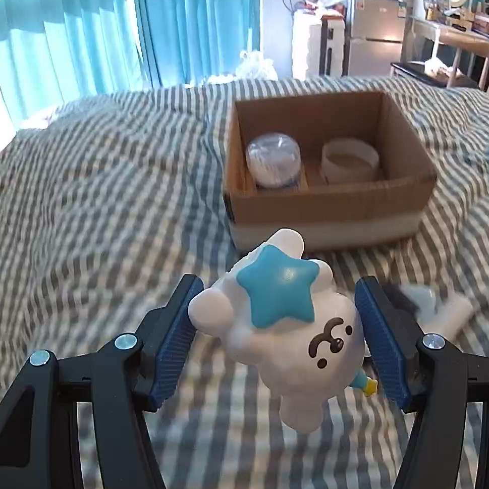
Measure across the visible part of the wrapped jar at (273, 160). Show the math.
True size ≈ 6.3 cm
Endpoints: (247, 165), (301, 156)
Size in the image = √((301 − 247)² + (165 − 156)²) = 55 px
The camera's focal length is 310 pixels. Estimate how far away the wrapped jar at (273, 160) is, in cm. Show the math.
Depth = focal length × true size / size in the image = 310 × 6.3 / 55 = 35.5 cm
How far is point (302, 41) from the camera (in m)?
1.842
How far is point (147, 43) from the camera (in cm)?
196.1
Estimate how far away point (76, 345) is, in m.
0.190
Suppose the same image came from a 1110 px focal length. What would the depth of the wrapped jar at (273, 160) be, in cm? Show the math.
Depth = focal length × true size / size in the image = 1110 × 6.3 / 55 = 127.1 cm
